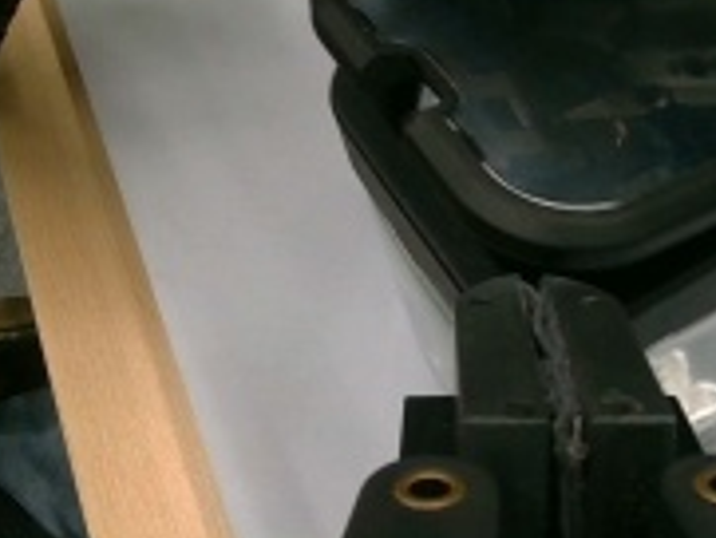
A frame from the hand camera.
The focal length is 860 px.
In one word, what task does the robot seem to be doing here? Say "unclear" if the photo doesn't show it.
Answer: Unclear
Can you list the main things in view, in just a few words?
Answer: Gripper jaws, glossy black object, white surface, wooden edge
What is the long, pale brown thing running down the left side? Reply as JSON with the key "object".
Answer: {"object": "wooden strip"}
Which sits closer to the camera, the point at x=536, y=460 or the point at x=706, y=267, in this frame?
Answer: point at x=536, y=460
